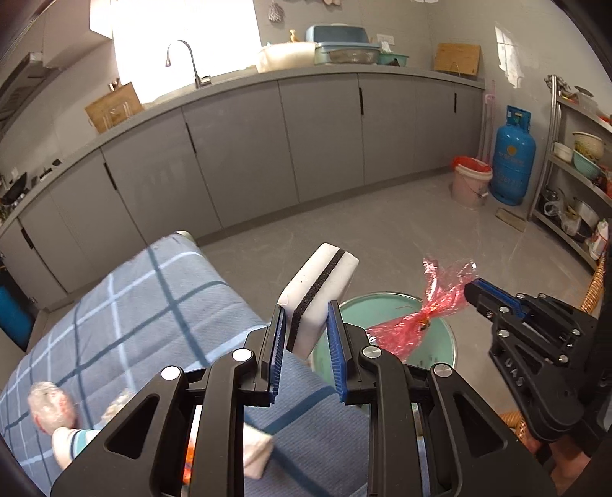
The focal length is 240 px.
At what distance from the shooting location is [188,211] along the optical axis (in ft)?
3.420

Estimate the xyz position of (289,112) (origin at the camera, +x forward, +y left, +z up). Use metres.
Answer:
(0.932, 0.062, 0.618)

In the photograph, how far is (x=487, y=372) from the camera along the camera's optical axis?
51.8cm

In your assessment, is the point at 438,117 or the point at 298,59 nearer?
the point at 298,59

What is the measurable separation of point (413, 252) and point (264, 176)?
777 mm

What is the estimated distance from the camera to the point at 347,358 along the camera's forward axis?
0.072 metres

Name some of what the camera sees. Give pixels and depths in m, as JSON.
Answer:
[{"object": "blue checked cloth", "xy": [134, 306], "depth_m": 0.288}, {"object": "basin", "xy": [444, 352], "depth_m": 0.296}, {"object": "white sponge", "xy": [318, 294], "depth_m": 0.123}, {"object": "wrapper", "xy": [421, 325], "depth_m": 0.169}]

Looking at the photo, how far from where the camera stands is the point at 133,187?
0.856 metres

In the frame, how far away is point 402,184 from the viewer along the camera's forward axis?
4.679 feet

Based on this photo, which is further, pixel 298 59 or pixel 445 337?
pixel 298 59

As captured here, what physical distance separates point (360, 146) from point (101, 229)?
1440 millimetres

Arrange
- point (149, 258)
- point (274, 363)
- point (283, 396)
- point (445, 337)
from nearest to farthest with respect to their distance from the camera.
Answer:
1. point (274, 363)
2. point (283, 396)
3. point (445, 337)
4. point (149, 258)

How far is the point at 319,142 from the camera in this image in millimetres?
1067

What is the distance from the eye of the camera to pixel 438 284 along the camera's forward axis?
18.5 cm

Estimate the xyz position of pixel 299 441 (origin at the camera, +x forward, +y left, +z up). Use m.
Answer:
(0.150, 0.003, -0.159)

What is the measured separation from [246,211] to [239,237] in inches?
5.93

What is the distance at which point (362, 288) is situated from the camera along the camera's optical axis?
87.8 centimetres
